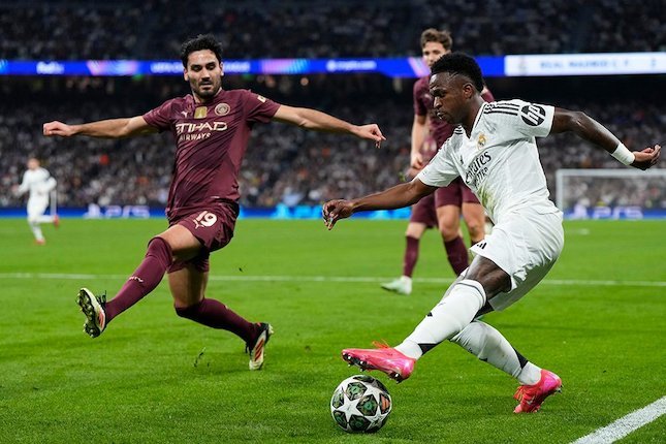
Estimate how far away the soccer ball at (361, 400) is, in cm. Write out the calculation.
Opposite edges: (330, 403), (392, 403)
True span ≈ 30.3 cm
Apparent span = 392 − 330 = 62 px
Focal length ≈ 2110 px
Depth = focal length × true span / apparent span = 2110 × 30.3 / 62 = 1031.2 cm
